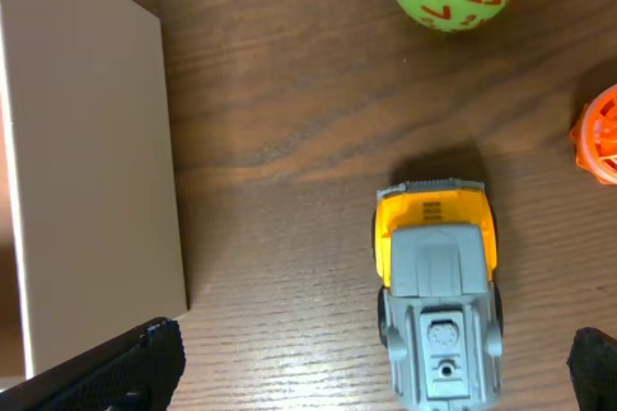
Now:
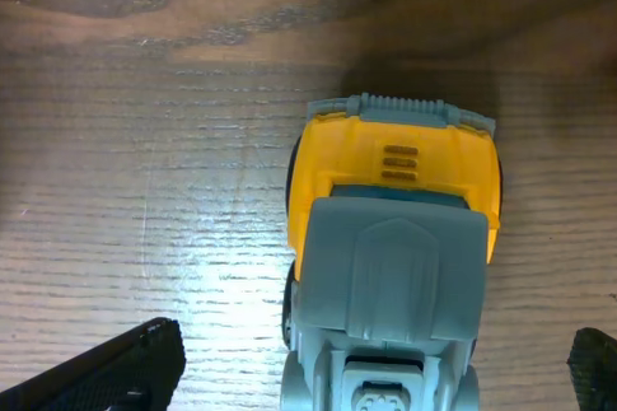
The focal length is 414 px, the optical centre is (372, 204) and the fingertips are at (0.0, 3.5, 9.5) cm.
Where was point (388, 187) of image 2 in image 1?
[428, 223]
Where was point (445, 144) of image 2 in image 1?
[455, 197]
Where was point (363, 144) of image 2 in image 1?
[411, 204]
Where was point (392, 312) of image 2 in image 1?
[439, 281]
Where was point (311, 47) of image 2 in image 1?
[371, 162]
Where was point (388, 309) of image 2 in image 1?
[437, 280]
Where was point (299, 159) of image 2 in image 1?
[378, 219]
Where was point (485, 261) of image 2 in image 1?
[481, 250]
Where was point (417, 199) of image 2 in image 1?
[444, 225]
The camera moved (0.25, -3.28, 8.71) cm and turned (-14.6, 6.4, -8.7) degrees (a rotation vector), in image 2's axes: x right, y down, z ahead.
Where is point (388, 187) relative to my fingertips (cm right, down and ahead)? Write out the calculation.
Match in image 1: (428, 223)
Lens distortion: small
Corrected for the turn = (428, 223) rotated by (14.6, -6.4, 8.7) degrees = (387, 122)
Parallax in y = 122 - 187 = -65 px
Pixels from centre = 122 - 204 = -82 px
Depth = (focal length · move down - pixels from centre · move ahead) / parallax = (414 · (-3.28) - (-82) · 8.71) / (-65) = (-1357.92 - (-714.22)) / (-65) = -643.7 / (-65) = 9.9 cm
Right of the camera = (x - centre x) · depth / focal length = (388 - 372) · 9.9 / 414 = 0.4 cm
Down from the camera = (y - centre y) · depth / focal length = (187 - 204) · 9.9 / 414 = -0.4 cm
From the fingertips = (right, down, depth) - fingertips = (0.4, -0.4, 9.9) - (0.0, 3.5, 9.5) = (0.4, -3.9, 0.4) cm
Between the fingers? no
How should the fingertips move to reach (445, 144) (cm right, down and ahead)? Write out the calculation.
Match in image 1: (455, 197)
Lens distortion: small
Corrected for the turn = (455, 197) rotated by (14.6, -6.4, 8.7) degrees = (418, 100)
Parallax in y = 100 - 144 = -44 px
Pixels from centre = 100 - 204 = -104 px
Depth = (focal length · move down - pixels from centre · move ahead) / parallax = (414 · (-3.28) - (-104) · 8.71) / (-44) = (-1357.92 - (-905.84)) / (-44) = -452.08 / (-44) = 10.3 cm
Right of the camera = (x - centre x) · depth / focal length = (445 - 372) · 10.3 / 414 = 1.8 cm
Down from the camera = (y - centre y) · depth / focal length = (144 - 204) · 10.3 / 414 = -1.5 cm
From the fingertips = (right, down, depth) - fingertips = (1.8, -1.5, 10.3) - (0.0, 3.5, 9.5) = (1.8, -5.0, 0.8) cm
Between the fingers? no
